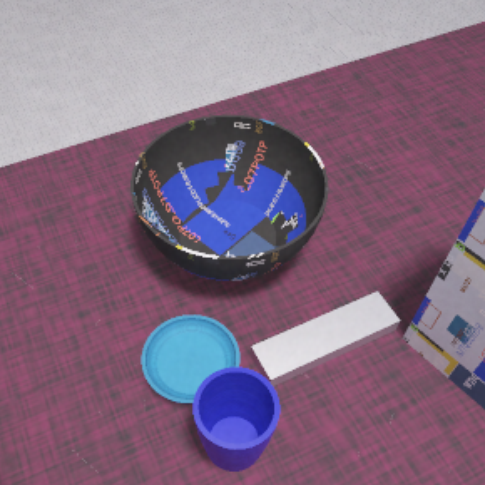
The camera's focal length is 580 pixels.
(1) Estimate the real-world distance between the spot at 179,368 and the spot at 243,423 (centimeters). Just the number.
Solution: 7.3
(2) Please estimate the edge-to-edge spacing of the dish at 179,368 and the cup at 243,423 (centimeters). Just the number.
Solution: 1.2
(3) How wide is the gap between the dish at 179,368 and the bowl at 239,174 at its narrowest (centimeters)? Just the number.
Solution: 3.4
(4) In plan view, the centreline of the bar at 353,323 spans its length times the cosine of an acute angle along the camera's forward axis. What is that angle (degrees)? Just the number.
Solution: 60
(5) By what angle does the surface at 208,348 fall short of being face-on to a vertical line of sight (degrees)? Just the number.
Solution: 1
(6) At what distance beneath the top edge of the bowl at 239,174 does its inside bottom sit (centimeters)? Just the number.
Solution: 7.8
